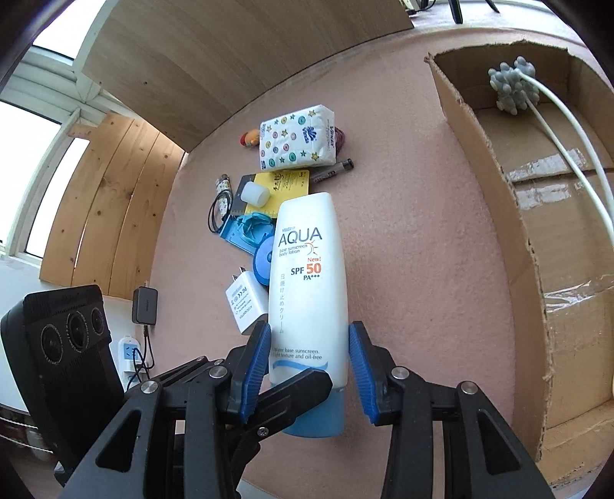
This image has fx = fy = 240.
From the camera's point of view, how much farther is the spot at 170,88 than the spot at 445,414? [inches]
10.0in
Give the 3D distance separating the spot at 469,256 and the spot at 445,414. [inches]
4.0in
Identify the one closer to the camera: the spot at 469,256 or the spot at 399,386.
the spot at 399,386
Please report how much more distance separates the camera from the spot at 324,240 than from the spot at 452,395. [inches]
2.5in
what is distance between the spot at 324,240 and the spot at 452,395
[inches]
3.8in
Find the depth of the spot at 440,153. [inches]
5.9in
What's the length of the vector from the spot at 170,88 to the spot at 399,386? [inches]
22.1in
